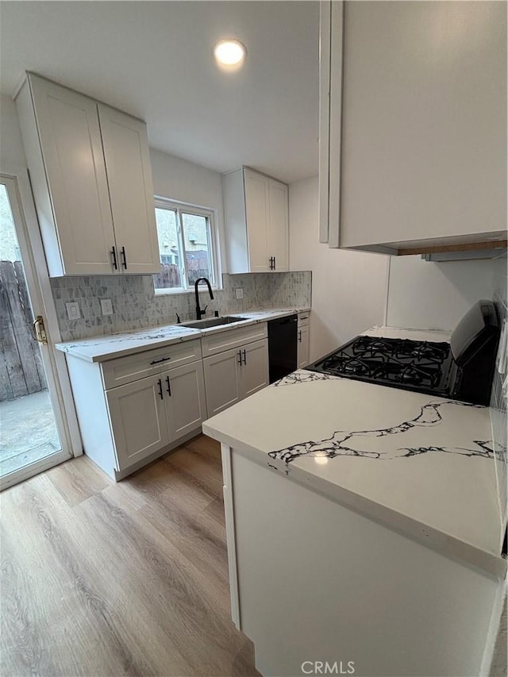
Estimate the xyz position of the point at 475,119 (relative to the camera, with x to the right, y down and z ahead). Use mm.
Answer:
(348, -345, 434)

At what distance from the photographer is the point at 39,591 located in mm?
1269

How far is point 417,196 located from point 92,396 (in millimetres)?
2056

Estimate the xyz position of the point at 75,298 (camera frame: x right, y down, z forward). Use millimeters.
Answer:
(-1331, -302, 2057)

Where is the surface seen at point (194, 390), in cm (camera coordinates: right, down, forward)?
(-49, 42, 227)

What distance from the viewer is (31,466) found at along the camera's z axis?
6.48 ft

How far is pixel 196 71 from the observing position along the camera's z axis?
1540 millimetres

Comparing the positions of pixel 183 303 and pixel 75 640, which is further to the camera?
pixel 183 303

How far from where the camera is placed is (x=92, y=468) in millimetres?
2061

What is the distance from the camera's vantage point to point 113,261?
195 centimetres

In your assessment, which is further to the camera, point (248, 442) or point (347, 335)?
point (347, 335)

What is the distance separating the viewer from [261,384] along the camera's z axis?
9.93 feet

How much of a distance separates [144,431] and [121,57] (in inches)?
85.5

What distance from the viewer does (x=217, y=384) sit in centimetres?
248

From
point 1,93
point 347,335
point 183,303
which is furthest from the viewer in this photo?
point 347,335

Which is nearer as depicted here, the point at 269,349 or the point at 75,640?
the point at 75,640

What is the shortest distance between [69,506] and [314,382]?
1773 millimetres

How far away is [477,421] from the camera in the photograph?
75 centimetres

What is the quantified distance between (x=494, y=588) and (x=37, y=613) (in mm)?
1707

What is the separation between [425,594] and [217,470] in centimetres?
165

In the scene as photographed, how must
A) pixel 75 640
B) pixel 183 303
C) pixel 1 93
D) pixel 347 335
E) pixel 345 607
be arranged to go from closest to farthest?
pixel 345 607 → pixel 75 640 → pixel 1 93 → pixel 183 303 → pixel 347 335

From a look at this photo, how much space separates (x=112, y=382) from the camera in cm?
173

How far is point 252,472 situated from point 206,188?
2.97 metres
